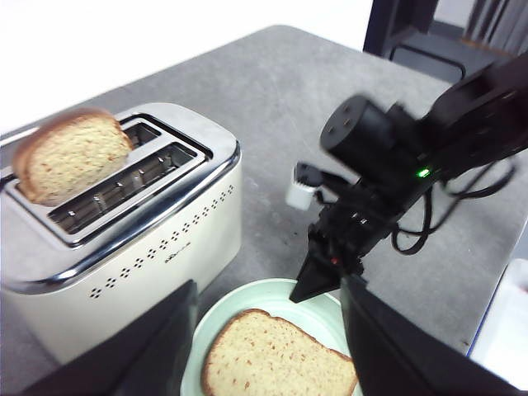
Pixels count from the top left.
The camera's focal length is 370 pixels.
- What direction, left or right, puts the gripper in line with the plate located at 318,315? Tell me briefly.
- right
- What's the left-right separation from the fingertips to the bread located at 261,355? Tell me briefly.
- Close to 1.0 cm left.
- What left-right shift would put the TCP in line with the toaster located at 91,260? Tell me briefly.
- About 13.7 cm left.
- depth from camera for the bread located at 261,355
Tell me briefly.
- I'd estimate 36.9 cm.
- how far forward along the gripper's axis is the plate located at 318,315 relative to the finger tips
Tell me briefly.
- 25.2 cm more.
- What's the depth of the toaster located at 91,260 in this frame? Tell me briefly.
- Estimated at 28.5 cm.
